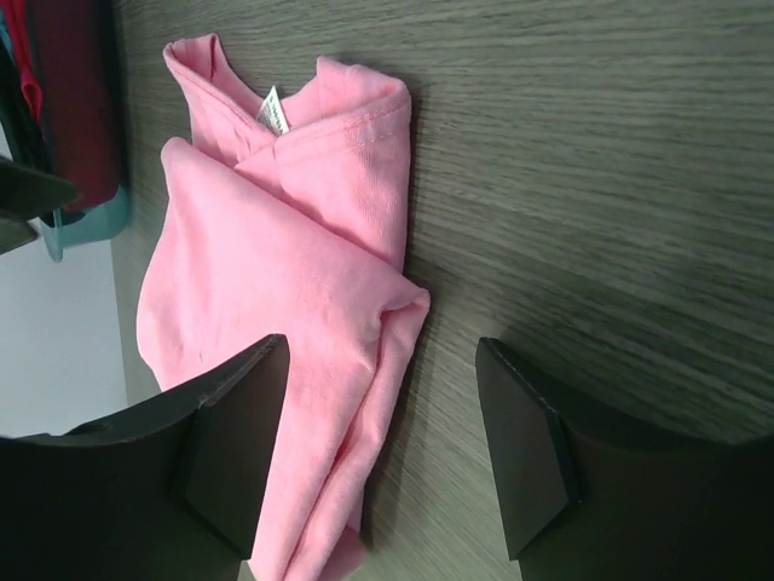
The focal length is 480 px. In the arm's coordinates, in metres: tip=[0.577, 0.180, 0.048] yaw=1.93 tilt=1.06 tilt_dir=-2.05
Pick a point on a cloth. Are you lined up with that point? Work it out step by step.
Cloth: pixel (283, 239)
Going straight down, the gripper lands at: (442, 332)
Offset right in the image ≈ -0.065 m
Offset up in the image ≈ 0.031 m
Image right, in the arm's axes = (cos(yaw), sin(yaw)) = (cos(1.93), sin(1.93)) = (-0.352, 0.936)
Image up, in the arm's axes = (-sin(yaw), cos(yaw)) = (-0.936, -0.352)
Move = offset right · image right + offset up · image up = -0.065 · (-0.352, 0.936) + 0.031 · (-0.936, -0.352) = (-0.006, -0.072) m
Target = tip + move = (0.577, 0.180) + (-0.006, -0.072) = (0.571, 0.108) m
Distance to move = √((-0.006)² + (-0.072)²) = 0.072 m
Lined up (within 0.02 m)? 0.072 ≥ 0.02, so no
